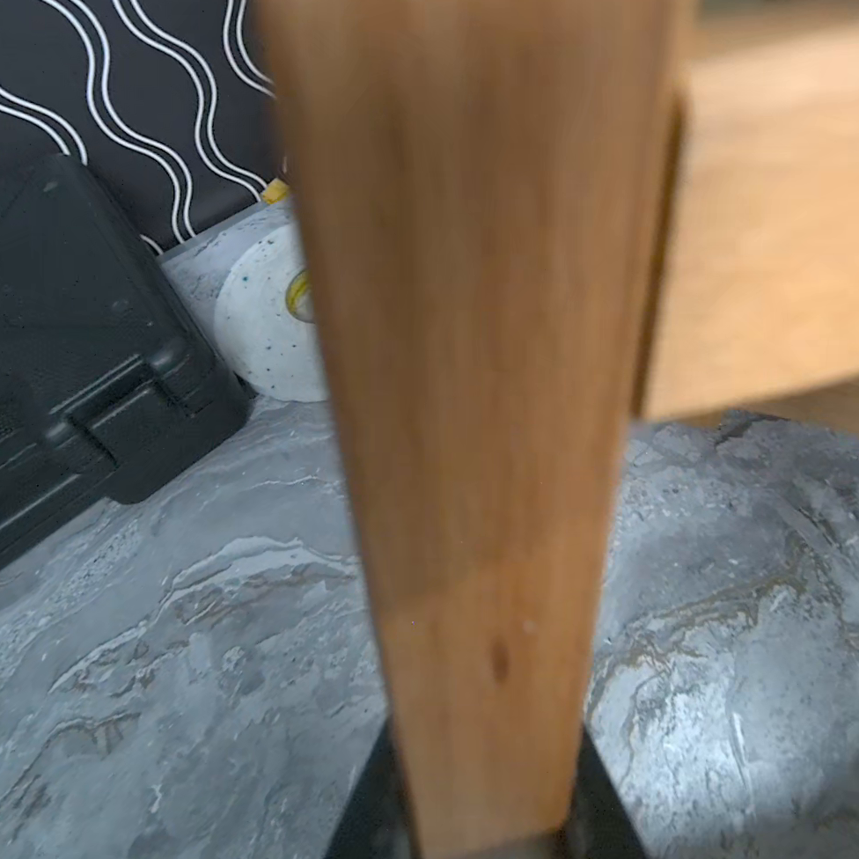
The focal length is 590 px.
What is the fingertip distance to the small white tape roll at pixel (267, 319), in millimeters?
I estimate 268 mm.
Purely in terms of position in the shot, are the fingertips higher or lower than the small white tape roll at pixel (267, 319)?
The fingertips are lower in the shot.
